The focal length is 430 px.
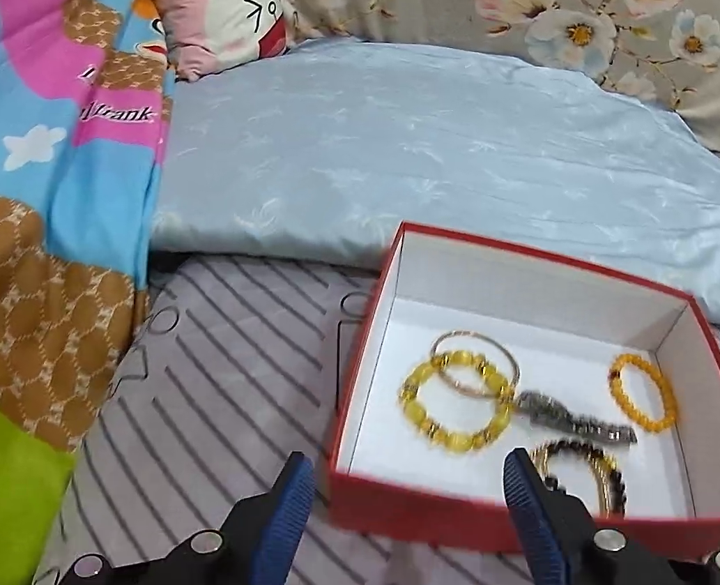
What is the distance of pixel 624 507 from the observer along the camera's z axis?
19.0 centimetres

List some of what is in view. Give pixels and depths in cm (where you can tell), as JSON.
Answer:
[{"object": "gold chain", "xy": [597, 475]}, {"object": "red box", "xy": [464, 523], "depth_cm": 15.0}]

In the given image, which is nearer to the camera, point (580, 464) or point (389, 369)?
point (580, 464)

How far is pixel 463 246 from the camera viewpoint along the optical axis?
0.28 meters

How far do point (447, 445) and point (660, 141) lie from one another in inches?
34.79

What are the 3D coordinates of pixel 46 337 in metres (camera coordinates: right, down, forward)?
(-0.247, 0.026, 0.268)

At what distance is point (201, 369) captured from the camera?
25.4 centimetres

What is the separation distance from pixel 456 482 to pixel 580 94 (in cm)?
94.0

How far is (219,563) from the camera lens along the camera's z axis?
0.07 metres

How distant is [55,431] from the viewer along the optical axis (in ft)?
0.80

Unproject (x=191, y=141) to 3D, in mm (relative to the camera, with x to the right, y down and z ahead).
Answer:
(-189, -170, 432)

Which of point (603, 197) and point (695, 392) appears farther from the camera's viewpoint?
point (603, 197)

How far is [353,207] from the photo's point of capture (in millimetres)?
339

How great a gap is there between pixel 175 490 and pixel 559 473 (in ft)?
0.69

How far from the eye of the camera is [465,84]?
735mm

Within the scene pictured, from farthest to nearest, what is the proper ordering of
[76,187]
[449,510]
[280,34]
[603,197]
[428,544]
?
1. [280,34]
2. [603,197]
3. [76,187]
4. [428,544]
5. [449,510]

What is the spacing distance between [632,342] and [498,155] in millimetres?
272

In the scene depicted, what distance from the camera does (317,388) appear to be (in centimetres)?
24.9
